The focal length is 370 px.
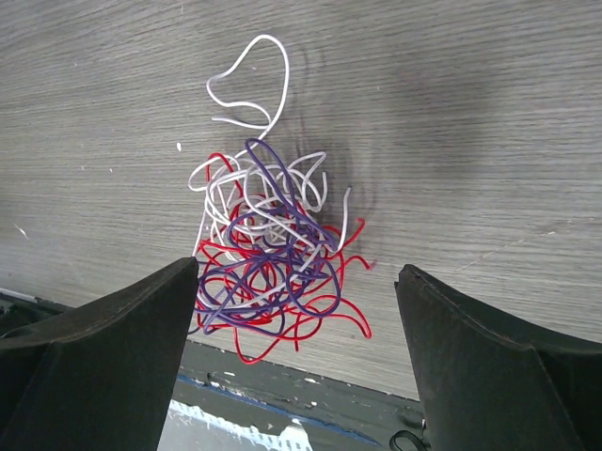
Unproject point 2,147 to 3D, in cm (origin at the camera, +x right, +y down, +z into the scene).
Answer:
(-28.2, -7.4, 34.3)

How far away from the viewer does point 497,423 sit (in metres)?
0.074

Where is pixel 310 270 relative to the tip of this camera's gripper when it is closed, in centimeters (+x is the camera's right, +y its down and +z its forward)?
(0.8, 0.7, 6.0)

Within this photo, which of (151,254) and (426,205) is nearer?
(426,205)

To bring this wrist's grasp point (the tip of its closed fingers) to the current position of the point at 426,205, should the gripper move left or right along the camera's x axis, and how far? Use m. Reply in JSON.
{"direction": "right", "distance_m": 0.069}

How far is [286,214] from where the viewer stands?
0.202 metres

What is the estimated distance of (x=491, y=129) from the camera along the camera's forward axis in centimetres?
16.7

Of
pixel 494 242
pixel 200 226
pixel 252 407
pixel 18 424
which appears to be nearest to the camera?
pixel 18 424

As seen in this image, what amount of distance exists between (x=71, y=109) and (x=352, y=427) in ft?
1.119

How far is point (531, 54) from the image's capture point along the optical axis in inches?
5.85

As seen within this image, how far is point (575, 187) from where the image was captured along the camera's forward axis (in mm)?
163

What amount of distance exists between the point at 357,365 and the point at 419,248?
0.377 ft

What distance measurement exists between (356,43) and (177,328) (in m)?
0.148

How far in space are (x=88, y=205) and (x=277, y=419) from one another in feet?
0.866

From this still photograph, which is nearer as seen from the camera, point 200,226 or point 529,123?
point 529,123

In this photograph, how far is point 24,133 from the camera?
31.9 centimetres

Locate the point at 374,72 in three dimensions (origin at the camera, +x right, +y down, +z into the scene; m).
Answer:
(0.035, -0.074, 0.177)

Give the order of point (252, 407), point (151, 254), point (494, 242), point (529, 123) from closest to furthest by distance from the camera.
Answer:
point (529, 123) < point (494, 242) < point (151, 254) < point (252, 407)

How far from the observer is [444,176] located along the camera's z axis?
7.29 inches

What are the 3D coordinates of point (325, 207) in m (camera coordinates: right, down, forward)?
(0.014, -0.011, 0.223)

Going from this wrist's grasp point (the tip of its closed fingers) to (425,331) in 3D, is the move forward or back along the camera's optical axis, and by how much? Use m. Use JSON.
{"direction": "back", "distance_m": 0.035}

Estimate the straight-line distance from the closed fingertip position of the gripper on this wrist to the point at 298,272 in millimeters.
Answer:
49

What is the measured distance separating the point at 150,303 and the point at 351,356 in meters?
0.201

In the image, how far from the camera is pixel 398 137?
0.611 feet

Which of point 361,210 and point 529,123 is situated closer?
point 529,123

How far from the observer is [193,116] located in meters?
0.234

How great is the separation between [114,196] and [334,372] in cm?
23.0
